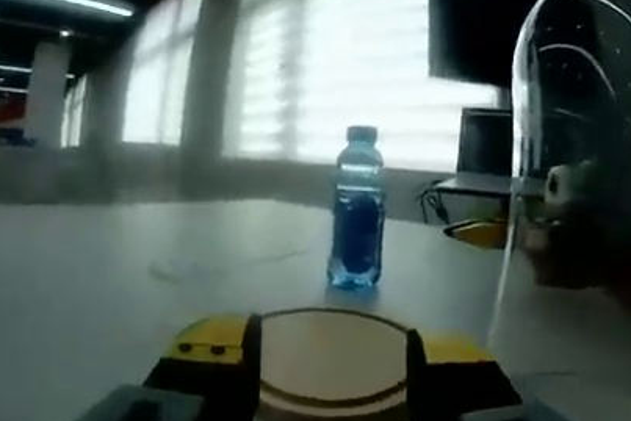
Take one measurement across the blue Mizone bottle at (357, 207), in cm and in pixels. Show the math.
True span ≈ 6.5 cm
Endpoints: (332, 206), (383, 209)
Span in pixels = √((383 - 332)² + (209 - 206)²) = 51 px
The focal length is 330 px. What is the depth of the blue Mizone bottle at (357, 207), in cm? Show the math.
Distance from the camera = focal length × true span / span in pixels = 330 × 6.5 / 51 = 42.1 cm
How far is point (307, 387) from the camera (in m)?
0.18
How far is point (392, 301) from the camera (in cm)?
37.8
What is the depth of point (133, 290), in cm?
31.5
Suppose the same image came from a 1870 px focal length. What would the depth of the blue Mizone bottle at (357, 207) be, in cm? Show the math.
Distance from the camera = focal length × true span / span in pixels = 1870 × 6.5 / 51 = 238.3 cm
